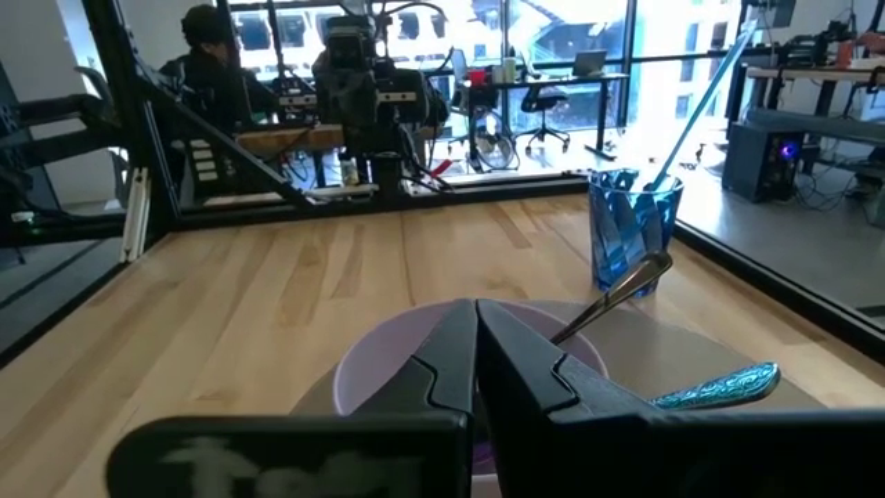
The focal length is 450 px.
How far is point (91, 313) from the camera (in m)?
0.491
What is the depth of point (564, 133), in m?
4.644
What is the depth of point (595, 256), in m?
0.473
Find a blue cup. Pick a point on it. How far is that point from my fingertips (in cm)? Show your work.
Where the fingertips would meet: at (484, 323), depth ≈ 10.9 cm
Blue cup: at (631, 208), depth ≈ 41.6 cm
Ahead = object depth − fingertip depth = 41.6 − 10.9 = 30.7 cm
Right of the fingertips ≈ 16.5 cm
Down from the fingertips ≈ -5.4 cm
Distance = √(ahead² + right² + down²) = √(30.7² + 16.5² + (-5.4)²) = 35.3 cm
